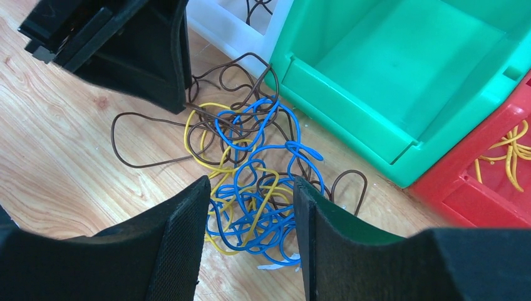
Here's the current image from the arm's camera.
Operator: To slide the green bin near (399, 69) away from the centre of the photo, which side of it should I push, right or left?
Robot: left
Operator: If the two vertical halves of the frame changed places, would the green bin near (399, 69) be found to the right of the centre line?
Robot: no
